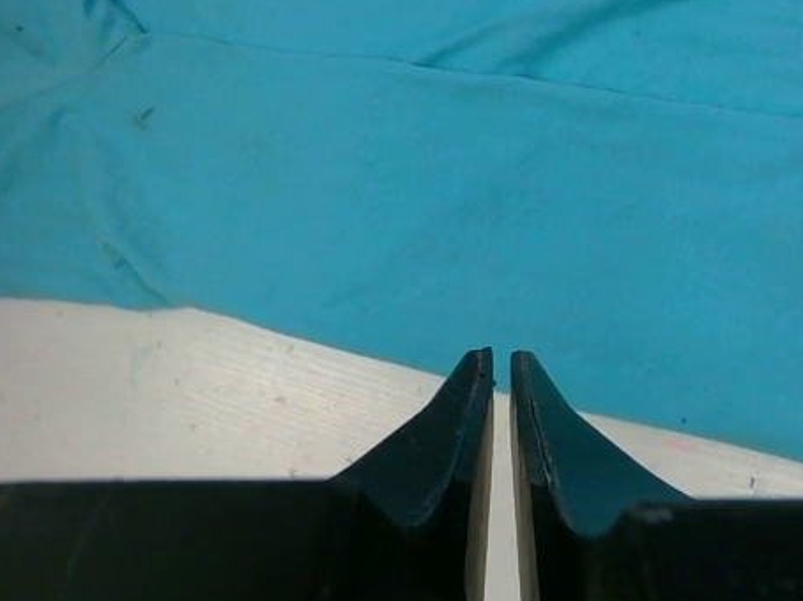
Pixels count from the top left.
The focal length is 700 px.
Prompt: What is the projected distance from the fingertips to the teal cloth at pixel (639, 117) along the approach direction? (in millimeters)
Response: 164

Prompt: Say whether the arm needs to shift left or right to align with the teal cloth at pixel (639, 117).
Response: right

